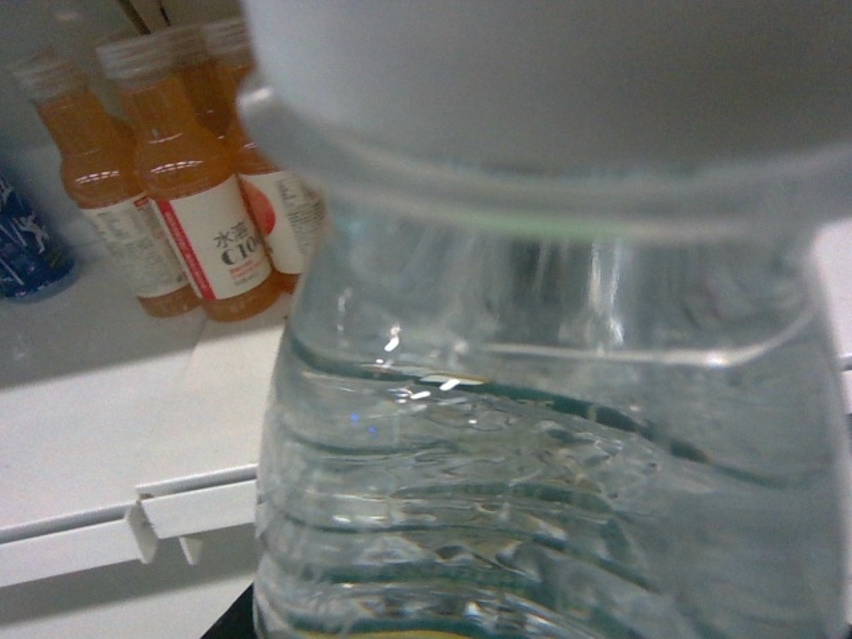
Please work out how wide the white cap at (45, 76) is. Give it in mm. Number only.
37
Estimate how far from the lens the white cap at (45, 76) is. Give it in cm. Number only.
35.7
